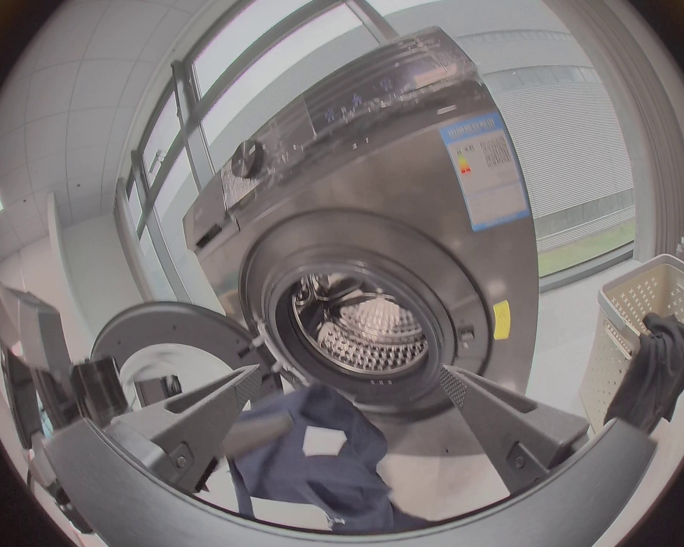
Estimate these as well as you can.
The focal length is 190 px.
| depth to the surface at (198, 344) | 30.8 centimetres |
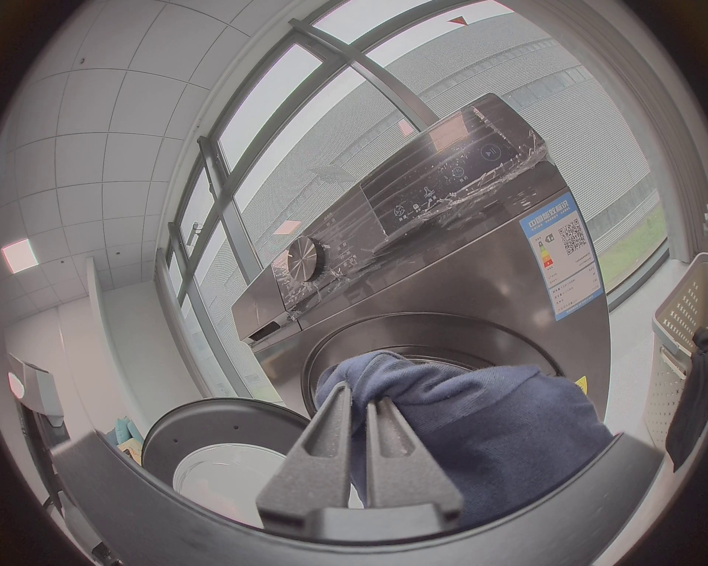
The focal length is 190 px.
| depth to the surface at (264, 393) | 176.2 centimetres |
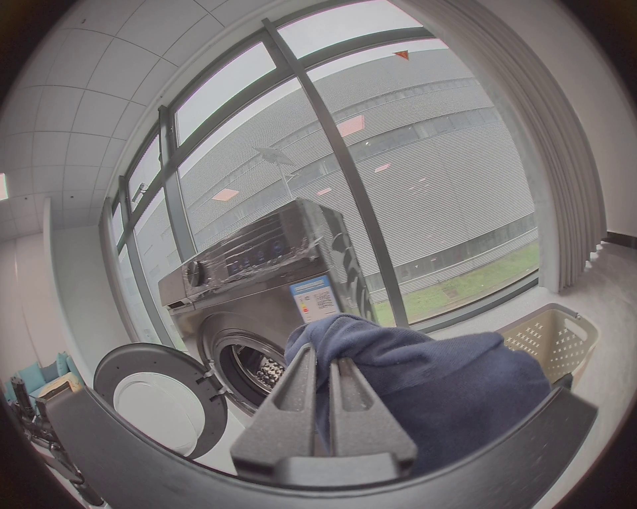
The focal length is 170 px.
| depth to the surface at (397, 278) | 99.8 centimetres |
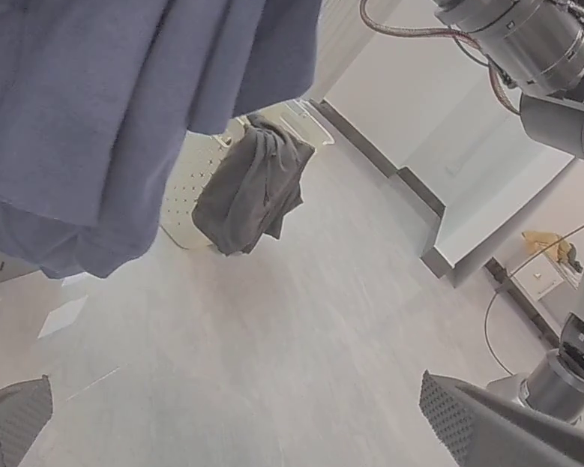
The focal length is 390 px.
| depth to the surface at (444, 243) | 185.0 centimetres |
